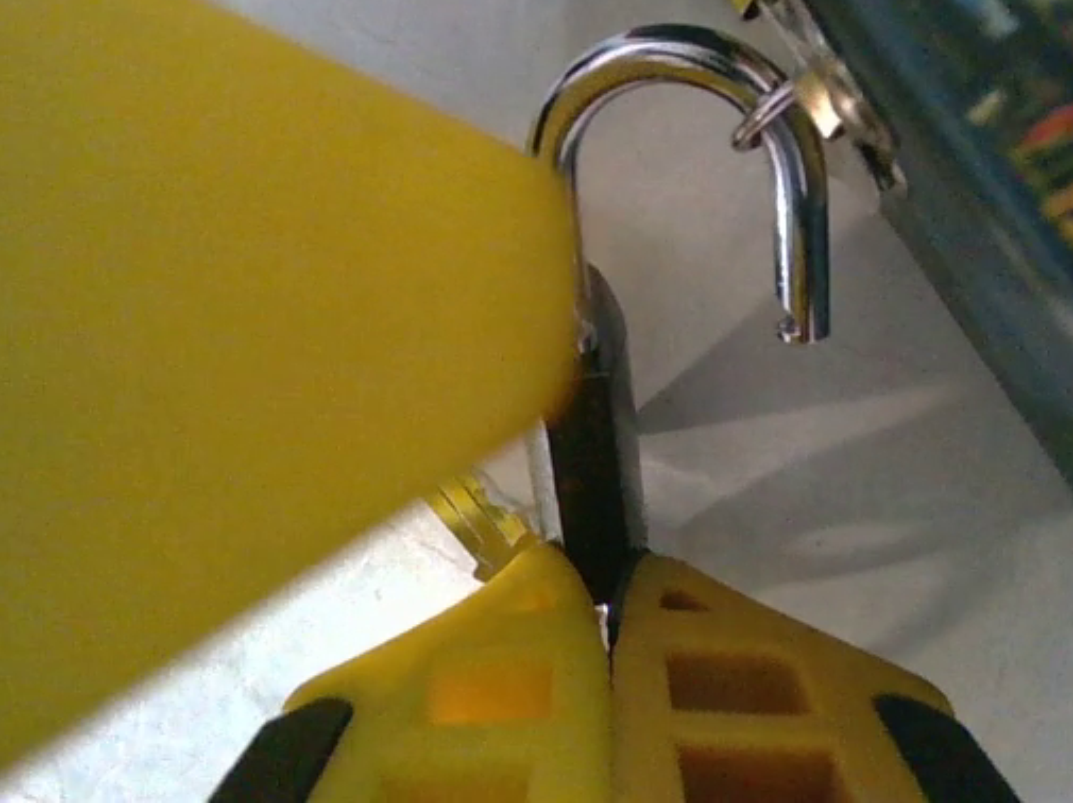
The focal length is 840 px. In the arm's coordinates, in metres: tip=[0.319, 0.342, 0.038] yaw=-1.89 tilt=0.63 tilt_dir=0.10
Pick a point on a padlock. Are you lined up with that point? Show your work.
Padlock: at (595, 421)
Where the gripper would land if lowered vertically: (658, 567)
Error right in the picture ~ 0.002 m
Error up in the picture ~ 0.021 m
Picture right, in the arm's axes = (cos(yaw), sin(yaw)) = (cos(-1.89), sin(-1.89)) = (-0.314, -0.949)
Picture up, in the arm's axes = (-sin(yaw), cos(yaw)) = (0.949, -0.314)
Move = error right * picture right + error up * picture up = 0.002 * (-0.314, -0.949) + 0.021 * (0.949, -0.314) = (0.019, -0.008) m
New position = tip + move = (0.319, 0.342) + (0.019, -0.008) = (0.338, 0.334) m
Distance to move = sqrt(0.019**2 + (-0.008)**2) = 0.021 m
Lined up (within 0.02 m)? 0.021 >= 0.02, so no
